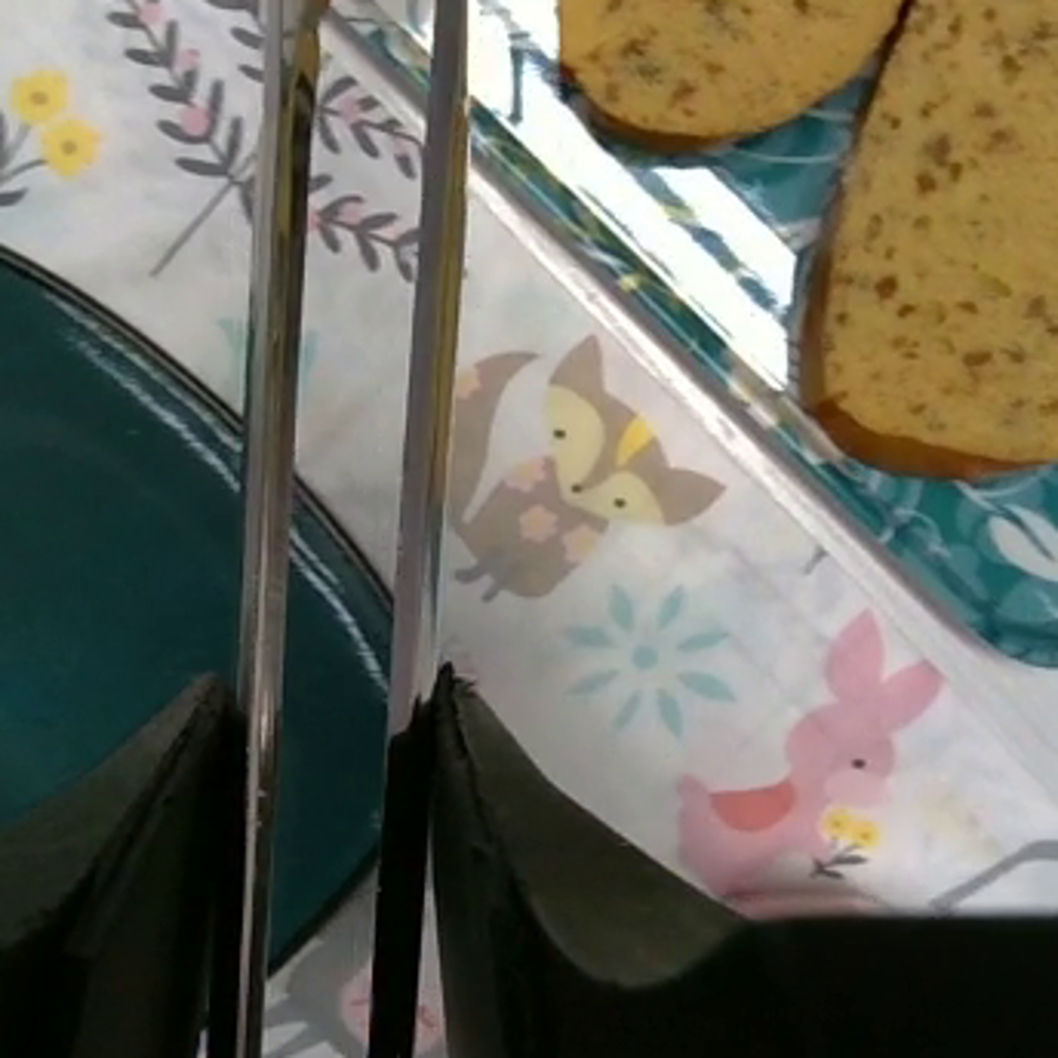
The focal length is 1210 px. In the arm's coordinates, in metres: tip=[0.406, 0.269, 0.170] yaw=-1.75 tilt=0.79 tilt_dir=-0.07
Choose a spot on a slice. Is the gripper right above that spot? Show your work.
Slice: at (1047, 256)
Going straight down, the gripper lands at: (426, 572)
Error right in the image ≈ 0.129 m
Error up in the image ≈ 0.071 m
Image right, in the arm's axes = (cos(yaw), sin(yaw)) = (cos(-1.75), sin(-1.75)) = (-0.178, -0.984)
Image up, in the arm's axes = (-sin(yaw), cos(yaw)) = (0.984, -0.178)
Move = error right × image right + error up × image up = 0.129 × (-0.178, -0.984) + 0.071 × (0.984, -0.178) = (0.047, -0.140) m
Goal = tip + move = (0.406, 0.269) + (0.047, -0.140) = (0.453, 0.129) m
Length of the move = √(0.047² + (-0.140)²) = 0.148 m
Lined up (within 0.02 m)? 0.148 ≥ 0.02, so no
